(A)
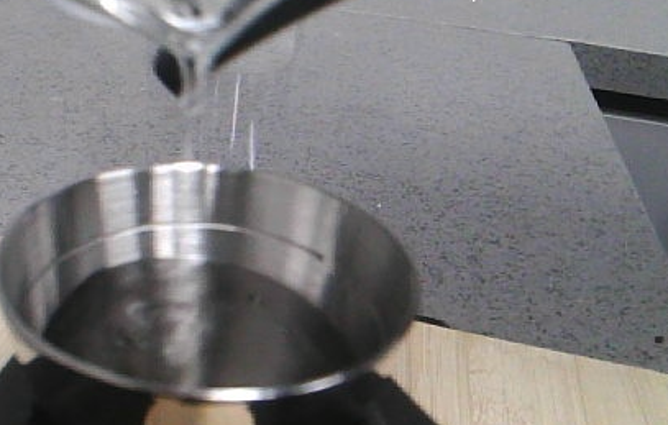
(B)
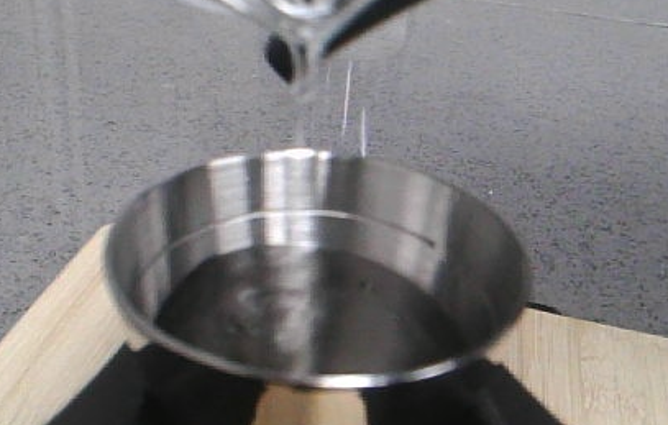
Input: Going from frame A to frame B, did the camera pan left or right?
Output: left
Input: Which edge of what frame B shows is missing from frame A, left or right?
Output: left
